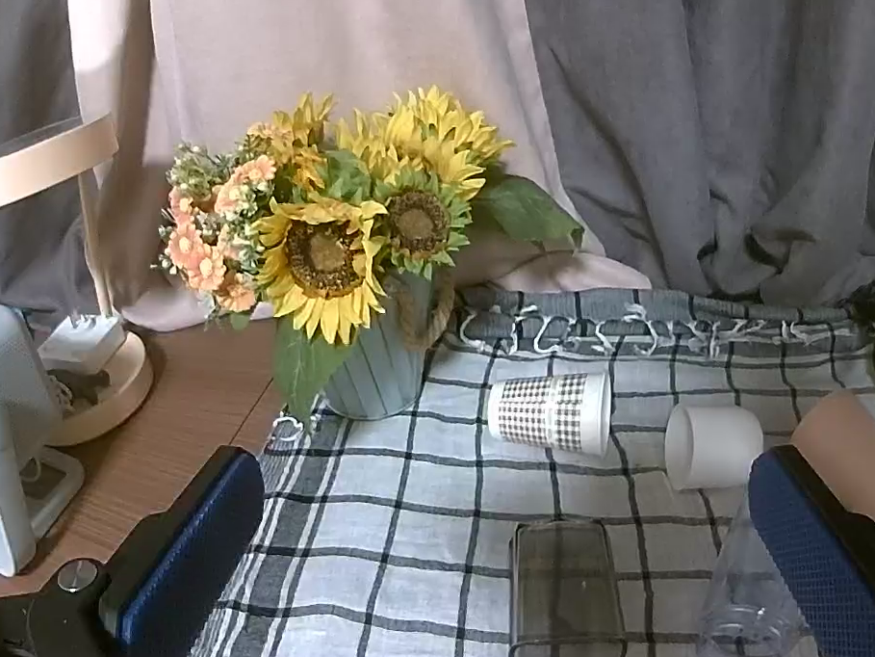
If someone at the camera is told to take the leftmost of the two, which do they pick, the lamp or the white cup at [712, 447]?
1) the lamp
2) the white cup
-> 1) the lamp
Scanning sideways across the image, starting from which edge, right or left, would the lamp turn up sooner?
1) left
2) right
-> 1) left
Approaching the patterned paper cup at [557, 412] to sweep it over to the teal vase: come at it from the right or left, in camera terms?
1) left
2) right
-> 2) right
Put a dot at the midpoint of the white cup at [712, 447] and the teal vase: is the teal vase to the dot's left or right?
1) right
2) left
-> 2) left
If you slide a sheet of paper up over the printed photo from its bottom edge, which of the patterned paper cup at [557, 412] or the lamp gets hidden first?
1) the patterned paper cup
2) the lamp
-> 1) the patterned paper cup
